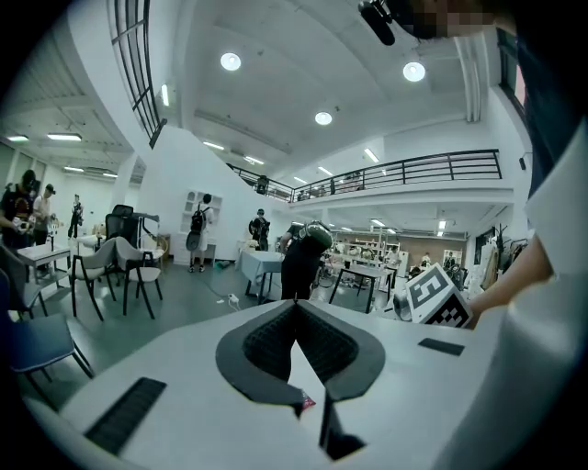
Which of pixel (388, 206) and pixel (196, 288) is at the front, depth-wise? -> Pixel (196, 288).
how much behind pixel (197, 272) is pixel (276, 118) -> 2.44 meters.
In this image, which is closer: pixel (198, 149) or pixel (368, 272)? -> Pixel (368, 272).
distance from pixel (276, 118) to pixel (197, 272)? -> 6.64 meters.
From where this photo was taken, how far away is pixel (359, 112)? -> 4.05 meters.
